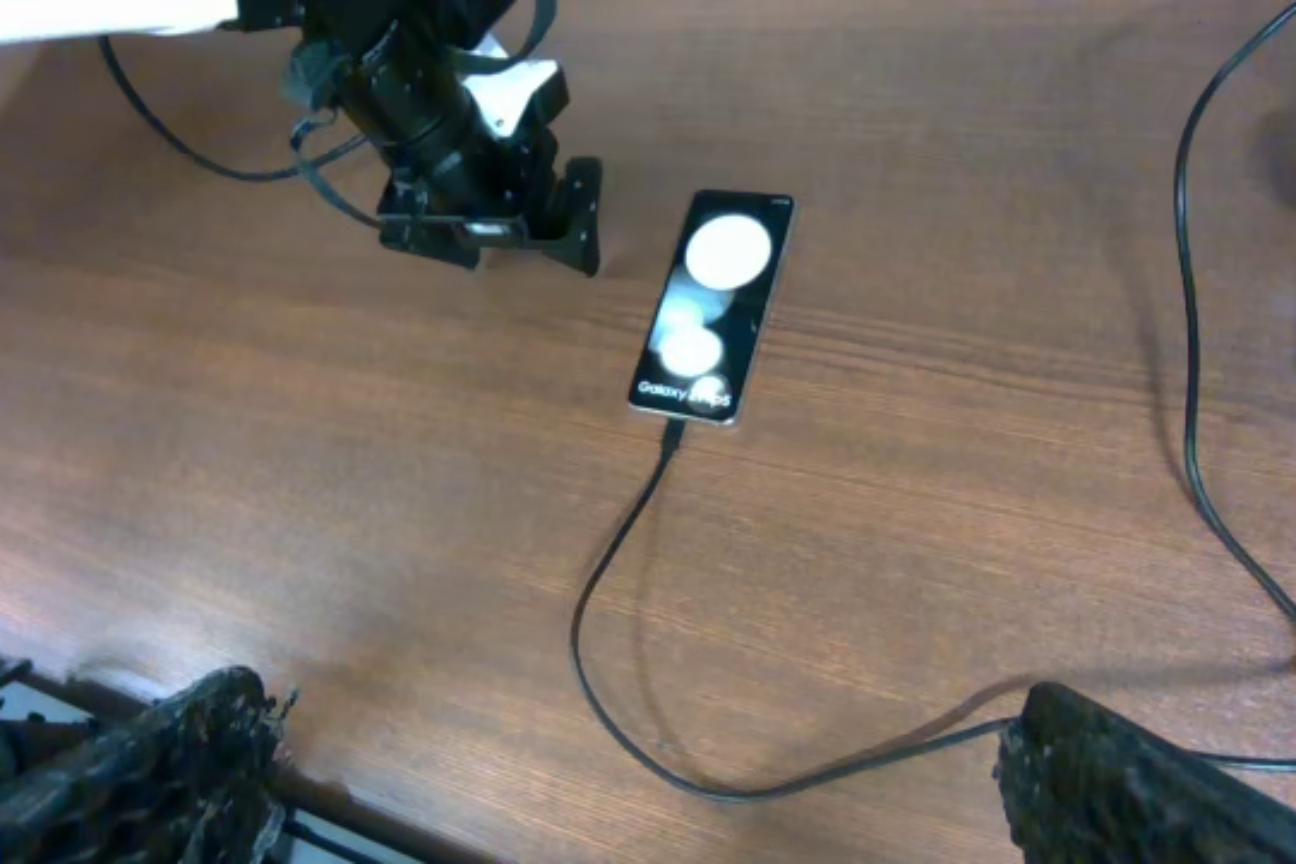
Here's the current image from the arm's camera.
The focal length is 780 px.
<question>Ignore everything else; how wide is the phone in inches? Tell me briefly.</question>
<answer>Just about 2.7 inches.</answer>
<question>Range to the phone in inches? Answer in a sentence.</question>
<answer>It's roughly 19.9 inches from the lens.</answer>
